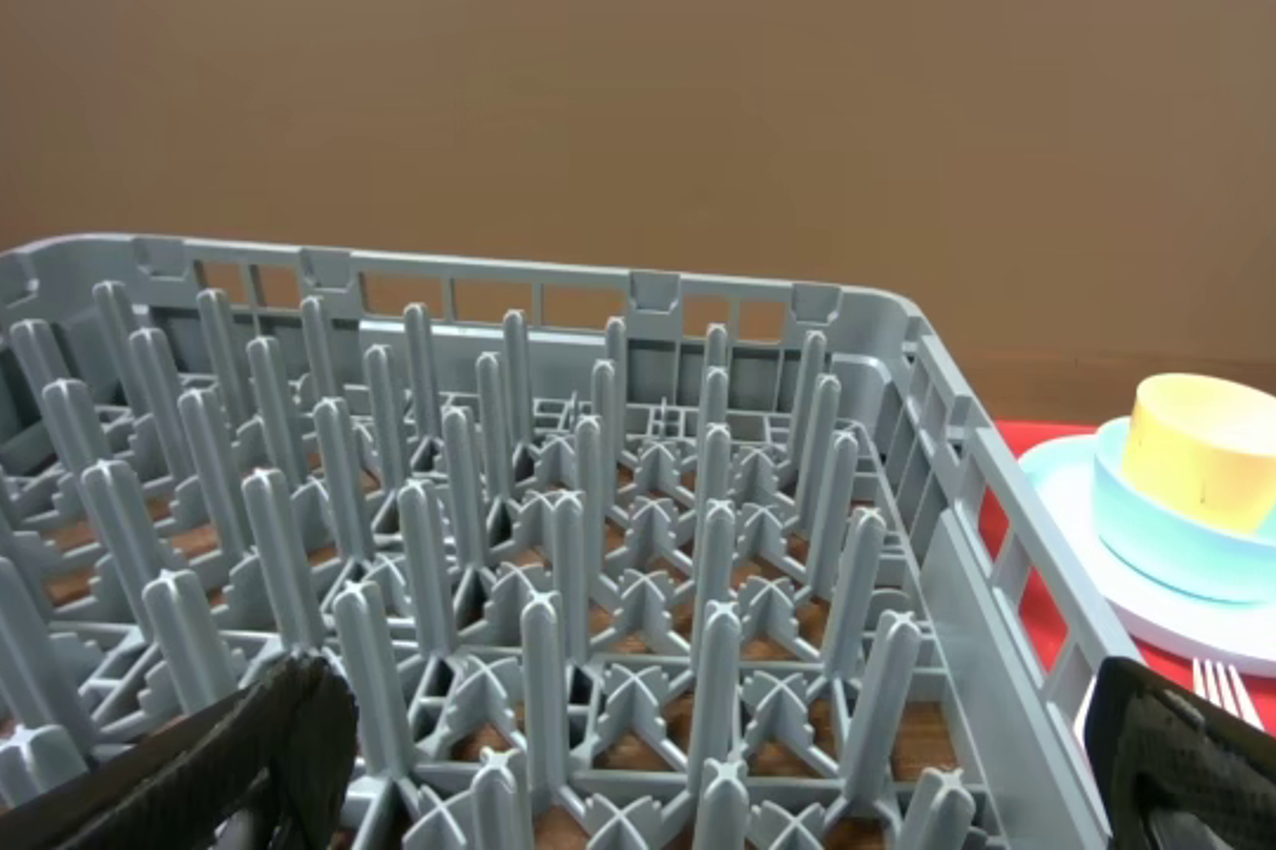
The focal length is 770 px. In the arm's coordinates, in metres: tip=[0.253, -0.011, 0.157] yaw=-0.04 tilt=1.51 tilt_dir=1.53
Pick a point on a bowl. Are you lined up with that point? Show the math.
Bowl: pixel (1211, 563)
Going straight down, the gripper lands: below the image
Gap right in the image: about 0.225 m
Gap up in the image: about 0.194 m
Image right, in the arm's axes = (cos(yaw), sin(yaw)) = (cos(-0.04), sin(-0.04)) = (0.999, -0.040)
Image up, in the arm's axes = (-sin(yaw), cos(yaw)) = (0.040, 0.999)
Move = gap right * image right + gap up * image up = 0.225 * (0.999, -0.040) + 0.194 * (0.040, 0.999) = (0.233, 0.185) m
Target = tip + move = (0.253, -0.011) + (0.233, 0.185) = (0.486, 0.174) m
Distance to move = sqrt(0.233^2 + 0.185^2) = 0.298 m
Lined up (within 0.02 m)? 0.298 >= 0.02, so no
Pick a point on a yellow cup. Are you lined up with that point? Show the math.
Yellow cup: pixel (1222, 440)
Going straight down, the gripper lands: below the image
Gap right in the image: about 0.217 m
Gap up in the image: about 0.210 m
Image right, in the arm's axes = (cos(yaw), sin(yaw)) = (cos(-0.04), sin(-0.04)) = (0.999, -0.040)
Image up, in the arm's axes = (-sin(yaw), cos(yaw)) = (0.040, 0.999)
Move = gap right * image right + gap up * image up = 0.217 * (0.999, -0.040) + 0.210 * (0.040, 0.999) = (0.225, 0.201) m
Target = tip + move = (0.253, -0.011) + (0.225, 0.201) = (0.478, 0.190) m
Distance to move = sqrt(0.225^2 + 0.201^2) = 0.302 m
Lined up (within 0.02 m)? 0.302 >= 0.02, so no
